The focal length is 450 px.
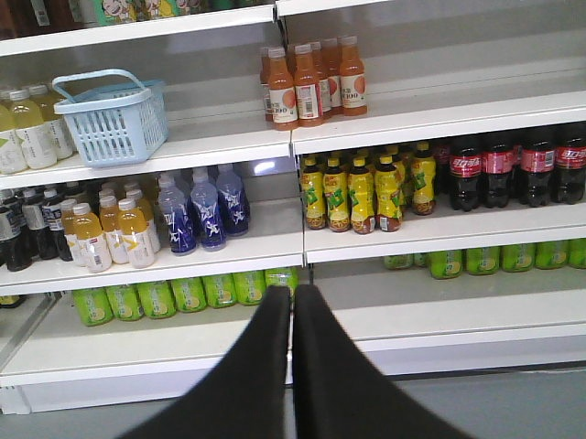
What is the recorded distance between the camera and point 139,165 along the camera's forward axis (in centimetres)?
107.2

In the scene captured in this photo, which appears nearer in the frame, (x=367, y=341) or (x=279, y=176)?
(x=367, y=341)

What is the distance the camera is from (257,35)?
1299mm

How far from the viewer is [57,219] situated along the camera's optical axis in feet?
4.12

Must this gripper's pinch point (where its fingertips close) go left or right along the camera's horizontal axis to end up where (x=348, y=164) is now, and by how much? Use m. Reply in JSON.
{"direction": "right", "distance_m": 0.150}

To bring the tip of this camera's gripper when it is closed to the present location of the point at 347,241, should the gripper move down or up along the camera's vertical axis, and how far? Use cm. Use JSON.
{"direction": "down", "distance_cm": 6.6}

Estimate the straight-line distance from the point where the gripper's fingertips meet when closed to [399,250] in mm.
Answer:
1078

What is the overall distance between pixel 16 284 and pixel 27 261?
99 millimetres

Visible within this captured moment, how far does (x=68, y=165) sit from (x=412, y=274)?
1.04m

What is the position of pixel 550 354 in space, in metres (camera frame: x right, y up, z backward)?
(0.695, -0.400, -1.224)

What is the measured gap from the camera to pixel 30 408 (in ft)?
4.40

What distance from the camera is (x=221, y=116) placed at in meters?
1.38

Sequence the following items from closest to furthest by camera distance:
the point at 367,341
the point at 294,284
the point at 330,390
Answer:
the point at 330,390 → the point at 367,341 → the point at 294,284

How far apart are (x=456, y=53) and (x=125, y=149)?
93.6cm

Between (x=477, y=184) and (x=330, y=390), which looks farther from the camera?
(x=477, y=184)

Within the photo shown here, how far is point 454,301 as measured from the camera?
1.31 meters

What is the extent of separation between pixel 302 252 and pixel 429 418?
1.12 m

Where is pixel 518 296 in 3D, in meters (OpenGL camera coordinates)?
(0.643, -0.259, -1.293)

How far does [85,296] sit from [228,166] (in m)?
0.60

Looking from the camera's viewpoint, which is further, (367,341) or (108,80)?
(108,80)

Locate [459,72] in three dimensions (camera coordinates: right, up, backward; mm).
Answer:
(483, 384, -1316)

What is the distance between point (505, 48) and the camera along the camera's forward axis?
1286 mm

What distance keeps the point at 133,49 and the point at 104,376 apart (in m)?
0.93

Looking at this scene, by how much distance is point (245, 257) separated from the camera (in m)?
1.20

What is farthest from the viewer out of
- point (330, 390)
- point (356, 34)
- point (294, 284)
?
point (294, 284)

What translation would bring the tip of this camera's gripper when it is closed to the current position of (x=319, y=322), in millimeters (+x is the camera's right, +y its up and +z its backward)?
(6, 6, 25)

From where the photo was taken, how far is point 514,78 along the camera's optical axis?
1309 millimetres
